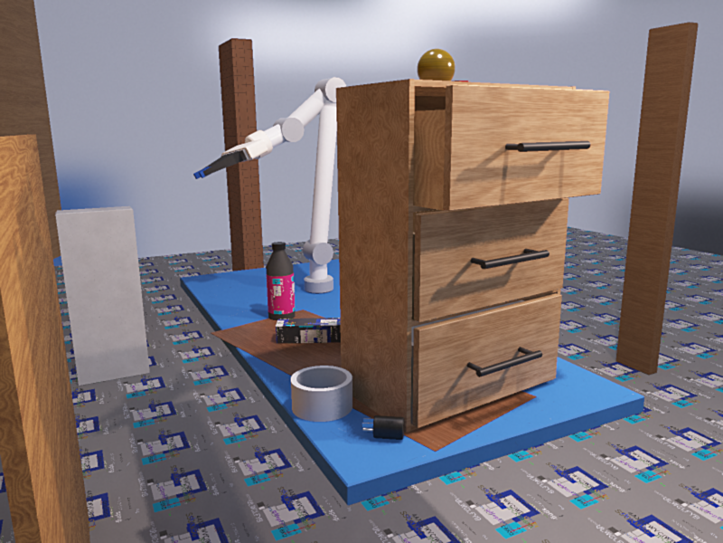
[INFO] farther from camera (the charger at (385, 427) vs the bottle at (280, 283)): the bottle
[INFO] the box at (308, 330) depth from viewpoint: 114.7 centimeters
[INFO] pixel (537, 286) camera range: 88.8 centimeters
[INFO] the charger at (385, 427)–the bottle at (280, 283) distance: 56.2 centimeters
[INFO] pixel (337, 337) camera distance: 115.1 centimeters
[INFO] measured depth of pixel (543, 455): 199.1 centimeters
